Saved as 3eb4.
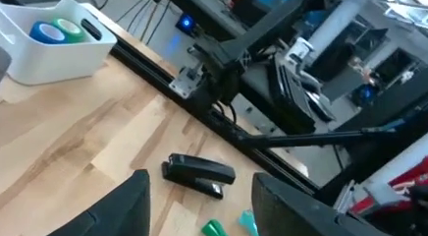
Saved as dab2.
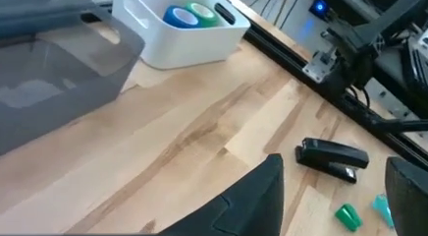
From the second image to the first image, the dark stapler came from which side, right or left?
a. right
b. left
a
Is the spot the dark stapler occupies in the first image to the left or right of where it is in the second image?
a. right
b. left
b
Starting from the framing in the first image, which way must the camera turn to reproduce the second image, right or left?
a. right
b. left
b
